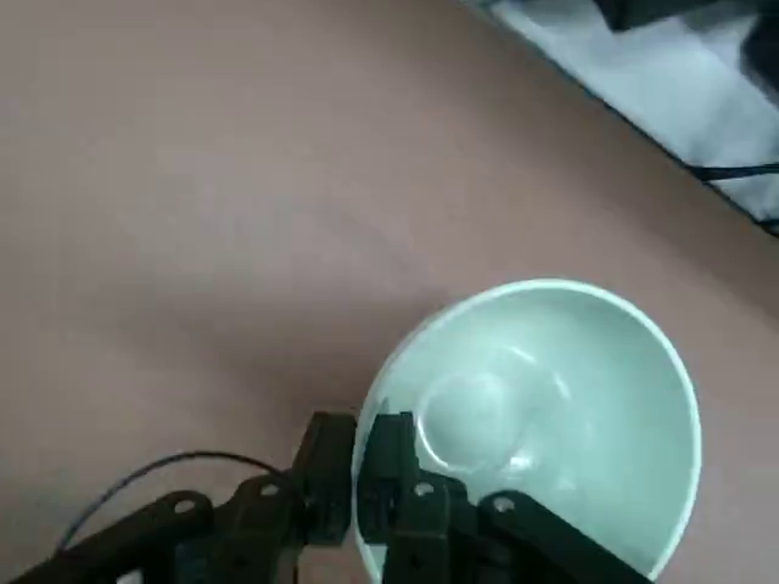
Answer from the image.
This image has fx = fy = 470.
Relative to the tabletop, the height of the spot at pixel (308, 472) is 12 centimetres.
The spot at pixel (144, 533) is 14 centimetres above the tabletop.
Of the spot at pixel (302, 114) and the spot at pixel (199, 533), the spot at pixel (199, 533) is higher.
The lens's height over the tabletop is 24 centimetres.
